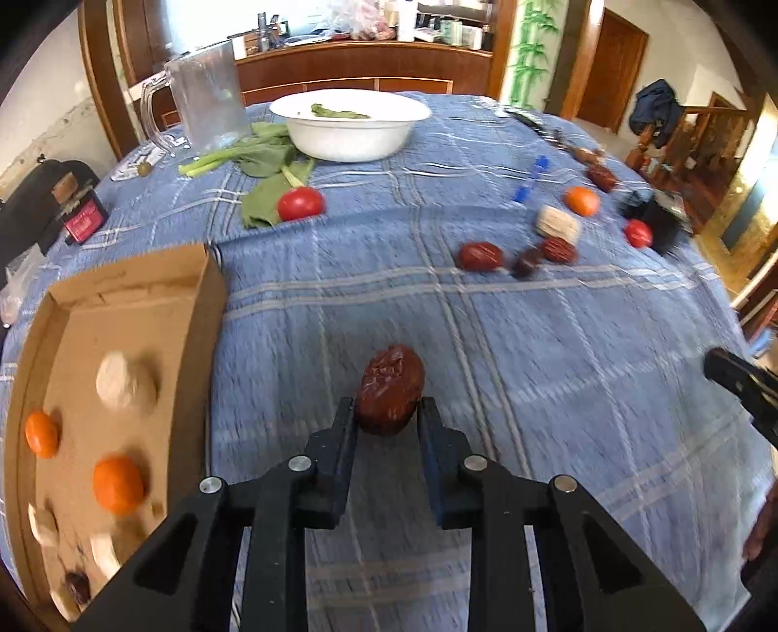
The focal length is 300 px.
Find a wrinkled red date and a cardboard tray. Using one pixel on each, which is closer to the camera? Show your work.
Wrinkled red date: pixel (393, 378), depth ≈ 11.0 cm
Cardboard tray: pixel (155, 308), depth ≈ 16.1 cm
Compare the depths: 11.0 < 16.1
Closer: wrinkled red date
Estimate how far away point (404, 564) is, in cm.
9.9
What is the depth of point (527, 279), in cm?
18.3
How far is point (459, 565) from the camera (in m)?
0.098
